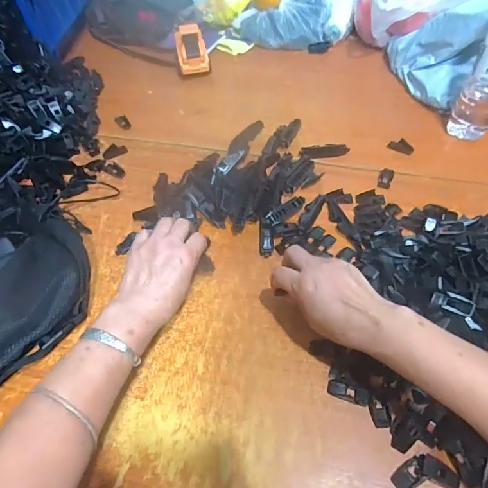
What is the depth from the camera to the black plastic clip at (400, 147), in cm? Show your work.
Opposite edges: (389, 142), (413, 151)
Real span across the view ≈ 4.3 cm
Apparent span = √((413 - 389)² + (151 - 142)²) = 26 px
Focal length ≈ 370 px
Depth = focal length · real span / apparent span = 370 · 4.3 / 26 = 61.2 cm
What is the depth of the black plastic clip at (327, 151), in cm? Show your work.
Opposite edges: (299, 153), (350, 149)
Real span across the view ≈ 8.4 cm
Apparent span = √((350 - 299)² + (153 - 149)²) = 51 px
Depth = focal length · real span / apparent span = 370 · 8.4 / 51 = 60.9 cm
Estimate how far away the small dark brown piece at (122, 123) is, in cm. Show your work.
Opposite edges: (119, 116), (128, 129)
Real span across the view ≈ 3.1 cm
Apparent span = √((128 - 119)² + (129 - 116)²) = 16 px
Depth = focal length · real span / apparent span = 370 · 3.1 / 16 = 71.7 cm
